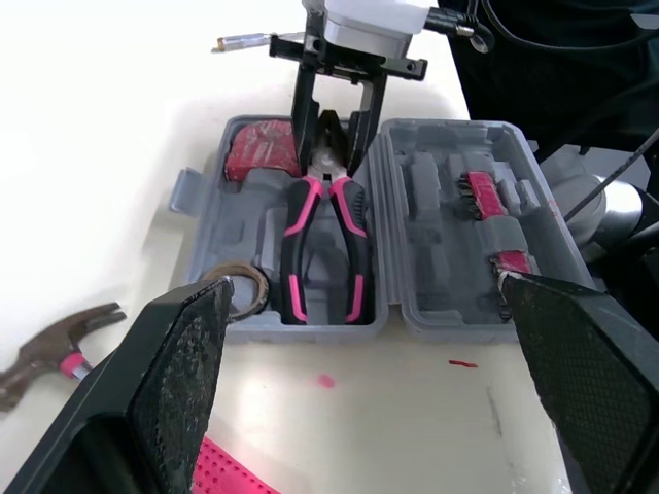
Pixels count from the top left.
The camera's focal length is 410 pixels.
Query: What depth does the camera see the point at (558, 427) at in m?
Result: 0.079 metres
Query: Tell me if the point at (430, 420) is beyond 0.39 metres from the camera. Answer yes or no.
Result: no
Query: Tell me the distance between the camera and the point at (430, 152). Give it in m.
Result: 0.333 metres
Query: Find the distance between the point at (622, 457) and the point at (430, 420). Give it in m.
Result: 0.168 metres
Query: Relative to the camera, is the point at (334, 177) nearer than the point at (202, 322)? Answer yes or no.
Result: no
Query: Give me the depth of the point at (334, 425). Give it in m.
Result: 0.216 metres
